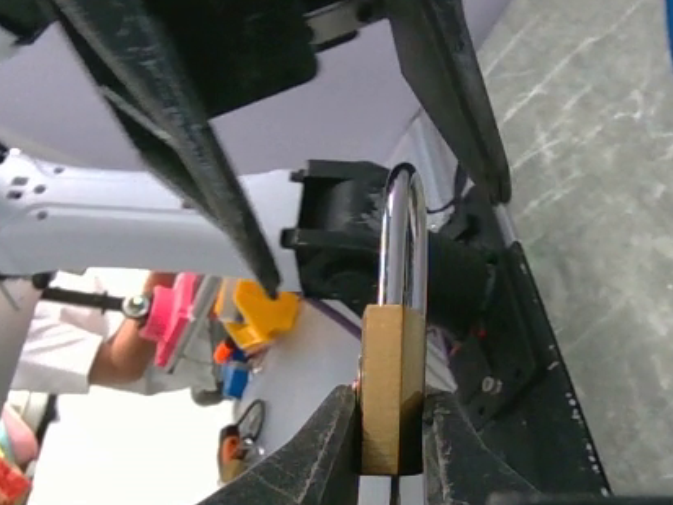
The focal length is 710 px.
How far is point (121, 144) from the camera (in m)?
0.709
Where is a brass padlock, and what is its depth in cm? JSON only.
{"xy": [395, 318], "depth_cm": 13.0}
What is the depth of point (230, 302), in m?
0.892
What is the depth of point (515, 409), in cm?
44.6
